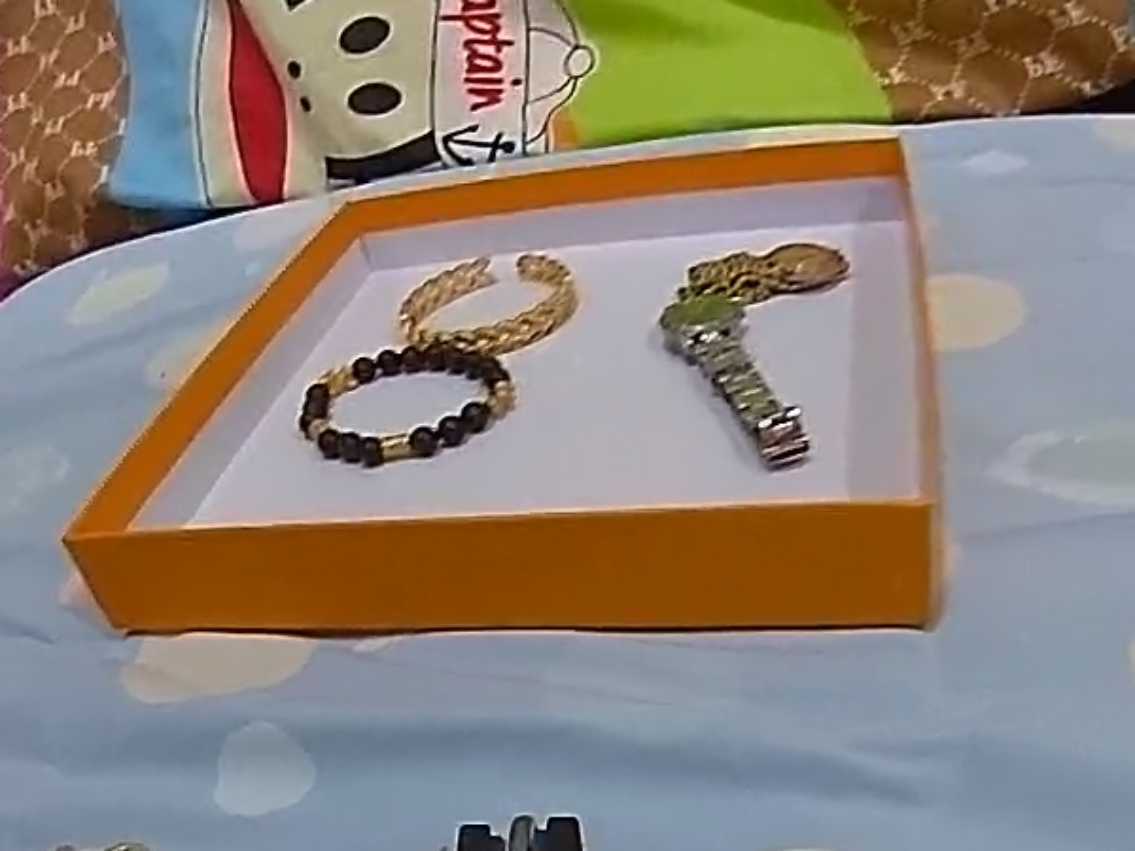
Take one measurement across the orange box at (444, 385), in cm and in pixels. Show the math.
True size: about 21.7 cm
Edges: (174, 389), (935, 379)
Apparent size = sqrt((935 - 174)^2 + (389 - 379)^2) = 761 px
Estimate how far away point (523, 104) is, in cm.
55.9
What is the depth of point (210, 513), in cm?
33.3
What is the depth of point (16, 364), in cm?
46.9
